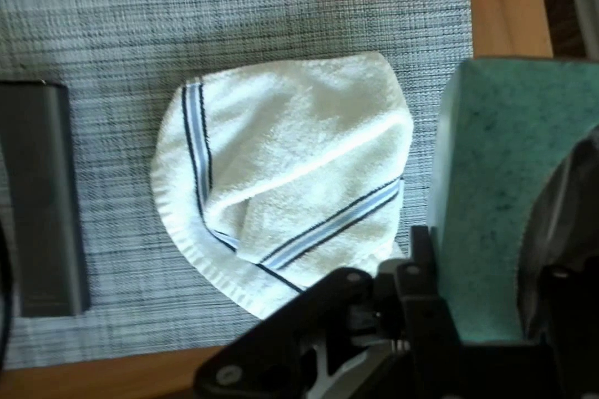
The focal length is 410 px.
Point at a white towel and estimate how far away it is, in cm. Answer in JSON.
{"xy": [284, 139], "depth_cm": 32.8}
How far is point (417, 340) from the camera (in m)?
0.089
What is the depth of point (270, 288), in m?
0.362
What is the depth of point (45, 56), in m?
0.335
